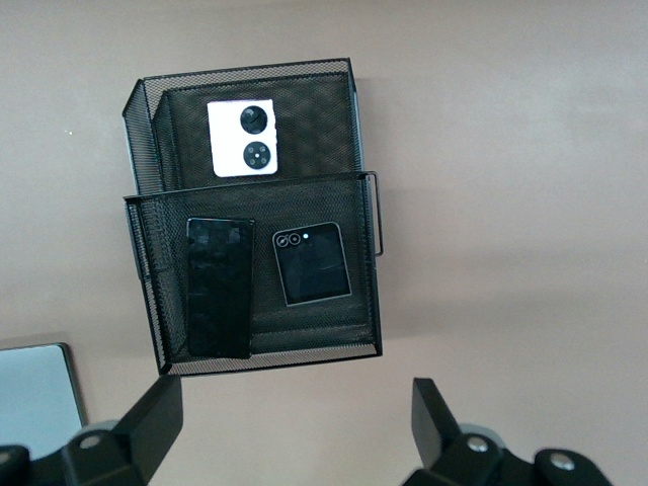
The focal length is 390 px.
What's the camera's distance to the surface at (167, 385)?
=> 0.138 m
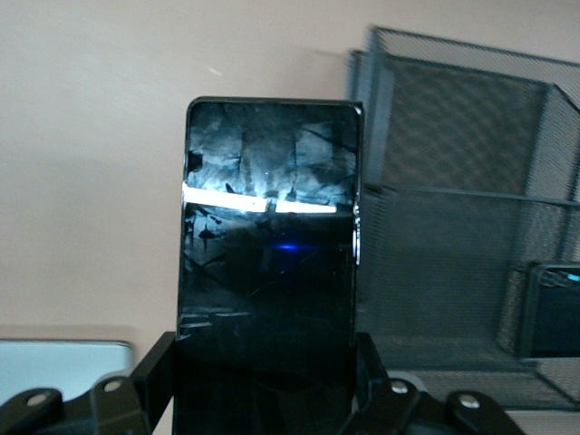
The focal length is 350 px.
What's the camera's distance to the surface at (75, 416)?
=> 0.103 m
